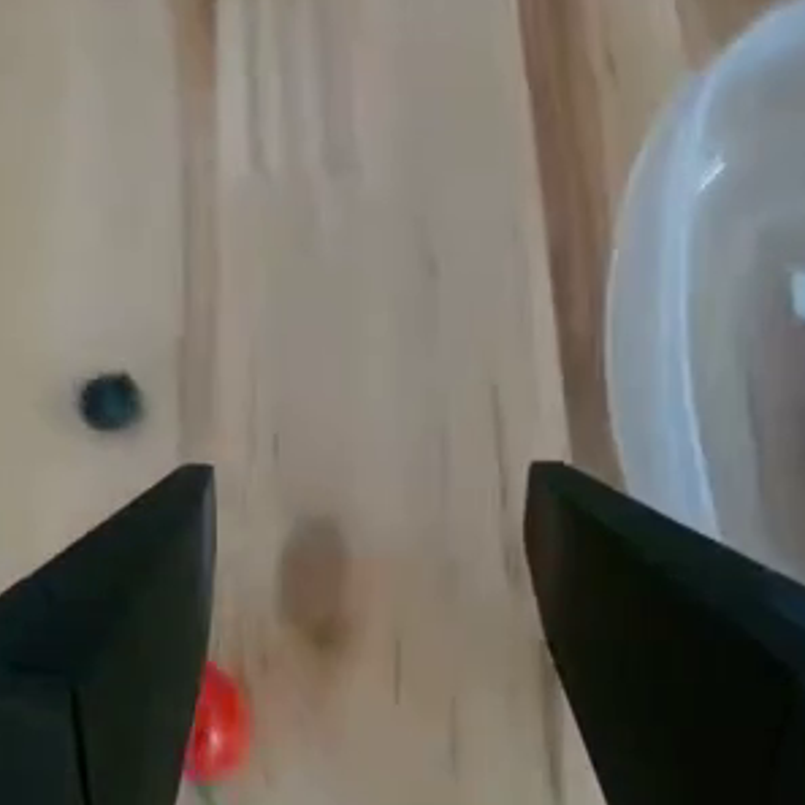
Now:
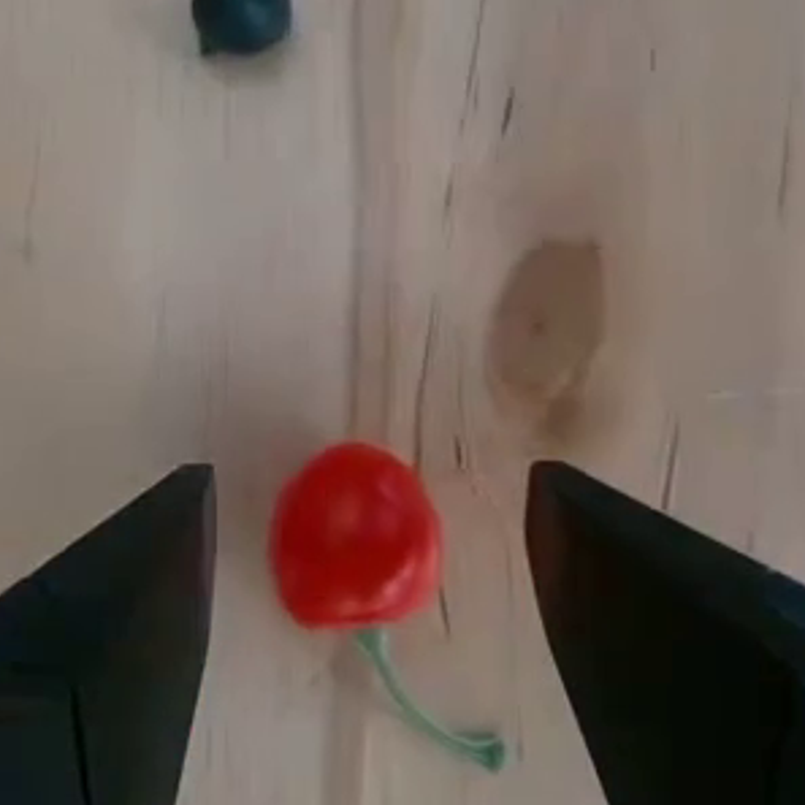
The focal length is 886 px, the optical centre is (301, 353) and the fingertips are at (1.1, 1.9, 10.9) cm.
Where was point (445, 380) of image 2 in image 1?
[251, 616]
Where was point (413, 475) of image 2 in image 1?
[237, 676]
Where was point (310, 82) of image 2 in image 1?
[156, 438]
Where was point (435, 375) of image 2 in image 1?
[245, 613]
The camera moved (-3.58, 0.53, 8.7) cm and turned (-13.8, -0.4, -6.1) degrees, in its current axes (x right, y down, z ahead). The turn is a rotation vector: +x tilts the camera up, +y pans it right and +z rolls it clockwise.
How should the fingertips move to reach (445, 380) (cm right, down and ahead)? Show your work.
Match in image 1: (251, 616)
Lens distortion: small
Without the rotation = (251, 616) rotated by (13.8, 0.4, 6.1) degrees = (244, 390)
Shift in x = 244 − 445 = -201 px
Pixels from centre = 244 − 301 = -57 px
Depth = (focal length × move right − pixels from centre × move ahead) / shift = (886 × (-3.58) − (-57) × 8.7) / (-201) = (-3171.88 − (-495.9)) / (-201) = -2675.98 / (-201) = 13.3 cm
Right of the camera = (x − centre x) × depth / focal length = (445 − 301) × 13.3 / 886 = 2.2 cm
Down from the camera = (y − centre y) × depth / focal length = (380 − 353) × 13.3 / 886 = 0.4 cm
From the fingertips = (right, down, depth) − fingertips = (2.2, 0.4, 13.3) − (1.1, 1.9, 10.9) = (1.1, -1.5, 2.4) cm
Is that point where the fingertips would close? no
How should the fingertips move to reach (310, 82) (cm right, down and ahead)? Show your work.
Match in image 1: (156, 438)
Lens distortion: small
Without the rotation = (156, 438) rotated by (13.8, 0.4, 6.1) degrees = (164, 208)
Shift in x = 164 − 310 = -146 px
Pixels from centre = 164 − 301 = -137 px
Depth = (focal length × move right − pixels from centre × move ahead) / shift = (886 × (-3.58) − (-137) × 8.7) / (-146) = (-3171.88 − (-1191.9)) / (-146) = -1979.98 / (-146) = 13.6 cm
Right of the camera = (x − centre x) × depth / focal length = (310 − 301) × 13.6 / 886 = 0.1 cm
Down from the camera = (y − centre y) × depth / focal length = (82 − 353) × 13.6 / 886 = -4.2 cm
From the fingertips = (right, down, depth) − fingertips = (0.1, -4.2, 13.6) − (1.1, 1.9, 10.9) = (-1.0, -6.1, 2.7) cm
Is that point where the fingertips would close? no
